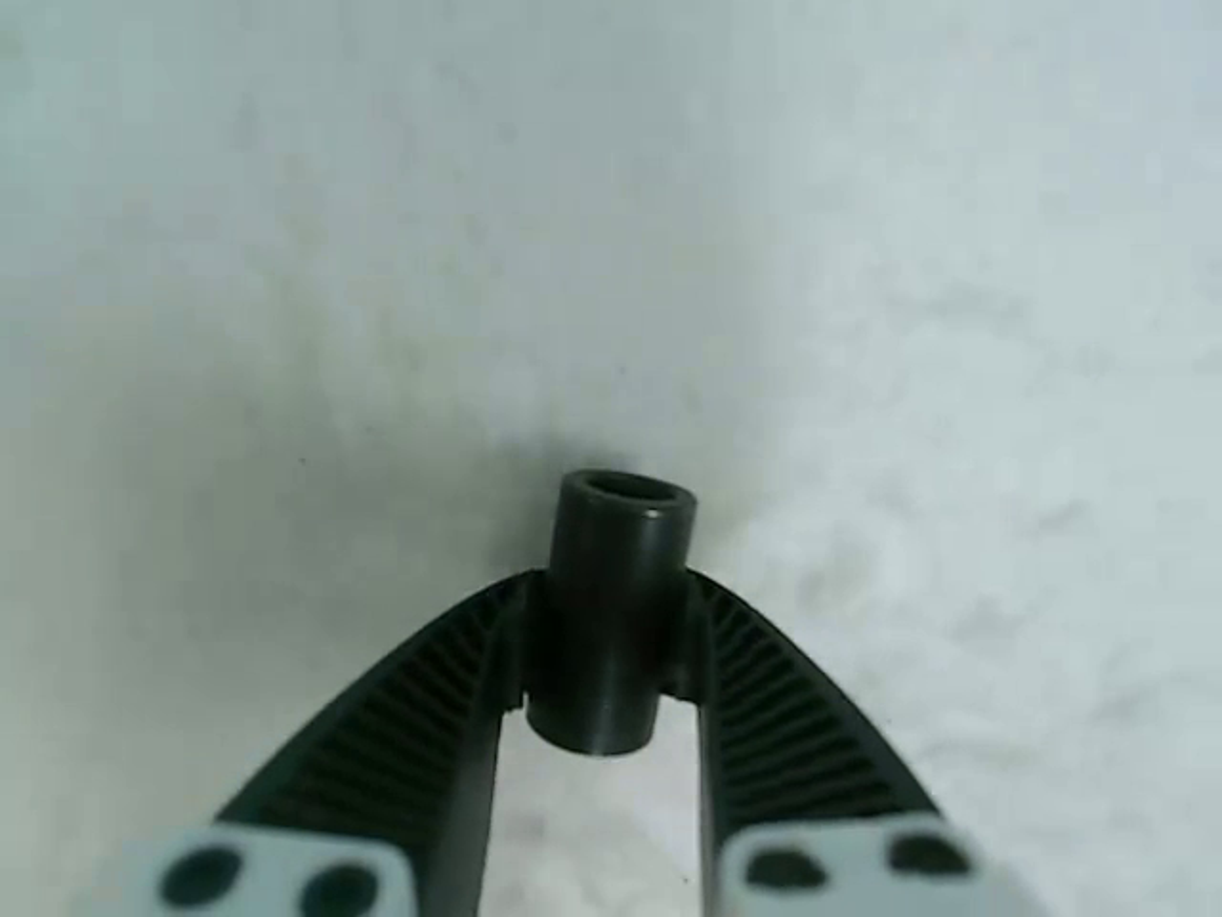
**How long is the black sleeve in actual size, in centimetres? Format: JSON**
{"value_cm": 4}

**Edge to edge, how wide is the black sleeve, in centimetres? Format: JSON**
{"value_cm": 2}

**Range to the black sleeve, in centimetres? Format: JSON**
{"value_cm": 11}

